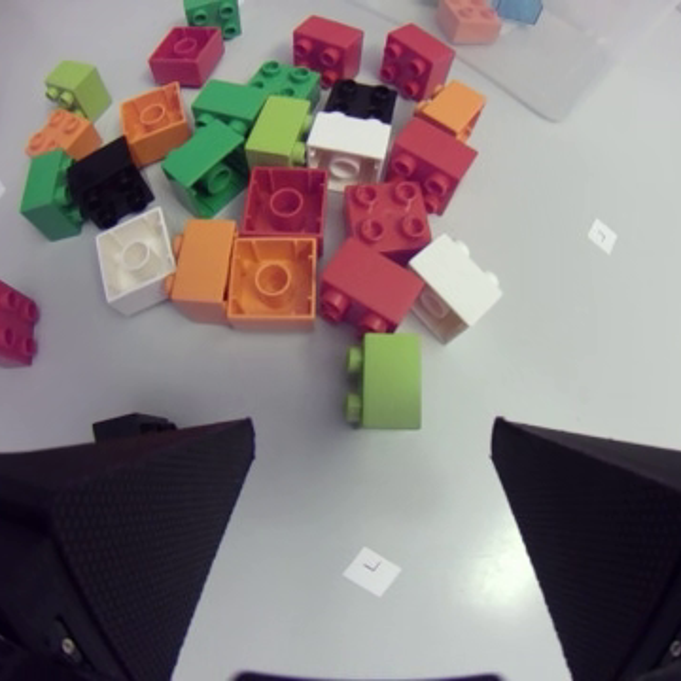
Query: Which side of the image is free of the orange brick at pixel x=157, y=131, left or right?
Result: Right.
Query: If the light green brick at pixel x=384, y=362 were shoved sideways into the orange brick at pixel x=157, y=131, which side of the light green brick at pixel x=384, y=362 would take the hit, left or right, as the camera sees it?
Result: Left.
